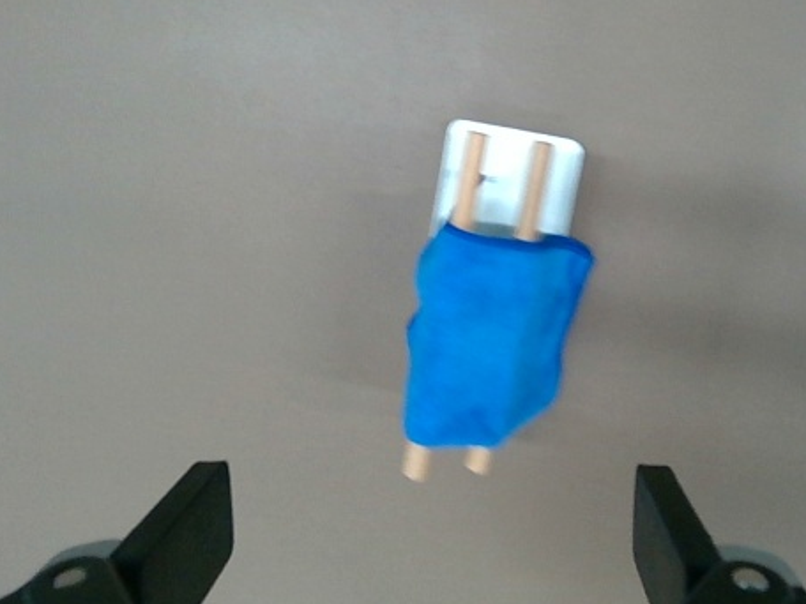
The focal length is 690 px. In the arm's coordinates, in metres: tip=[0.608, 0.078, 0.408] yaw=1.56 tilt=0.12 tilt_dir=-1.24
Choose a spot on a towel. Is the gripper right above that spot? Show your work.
Towel: pixel (499, 297)
Where the gripper would land: (511, 285)
Gap right in the picture ≈ -0.008 m
Gap up in the picture ≈ -0.008 m
Picture right, in the arm's axes = (cos(yaw), sin(yaw)) = (cos(1.56), sin(1.56)) = (0.011, 1.000)
Picture up, in the arm's axes = (-sin(yaw), cos(yaw)) = (-1.000, 0.011)
Move = gap right × picture right + gap up × picture up = -0.008 × (0.011, 1.000) + (-0.008) × (-1.000, 0.011) = (0.008, -0.008) m
New position = tip + move = (0.608, 0.078) + (0.008, -0.008) = (0.616, 0.070) m
Distance to move = √(0.008² + (-0.008)²) = 0.011 m
Lined up (within 0.02 m)? 0.011 < 0.02, so yes
